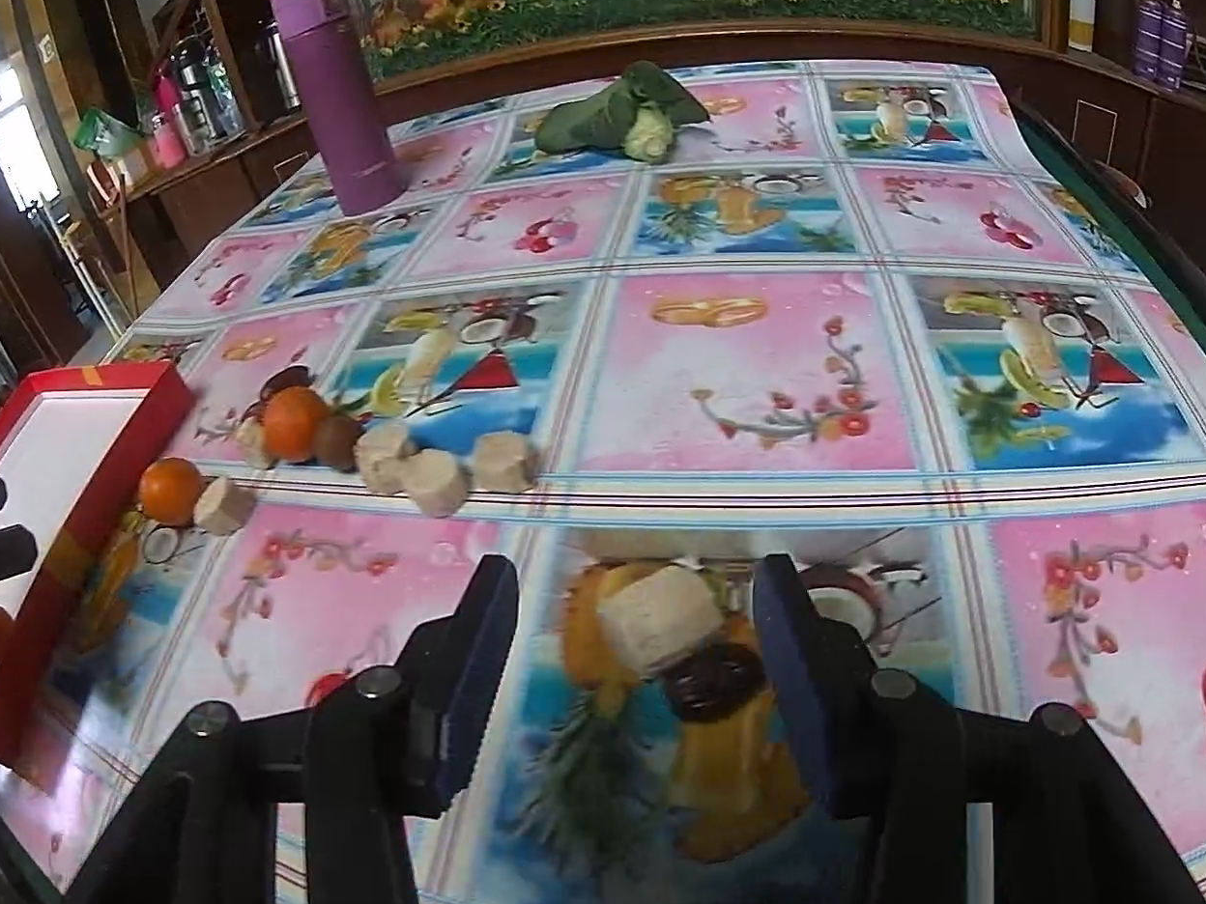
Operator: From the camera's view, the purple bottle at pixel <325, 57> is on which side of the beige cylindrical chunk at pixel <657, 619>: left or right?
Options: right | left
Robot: left
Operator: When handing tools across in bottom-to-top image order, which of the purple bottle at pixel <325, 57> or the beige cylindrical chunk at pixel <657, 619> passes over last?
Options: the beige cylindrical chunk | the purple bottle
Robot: the purple bottle
